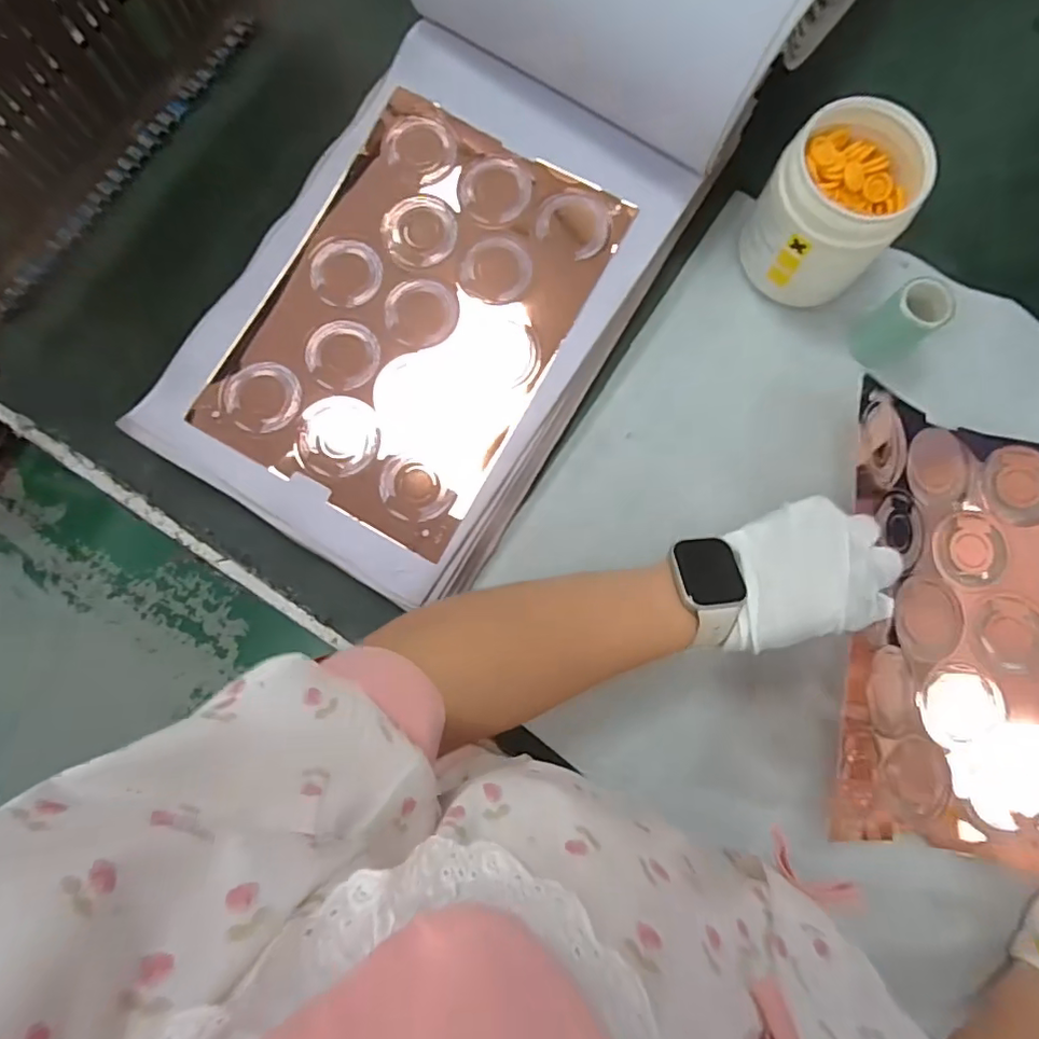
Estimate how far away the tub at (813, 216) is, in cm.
43.1
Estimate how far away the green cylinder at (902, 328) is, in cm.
43.7
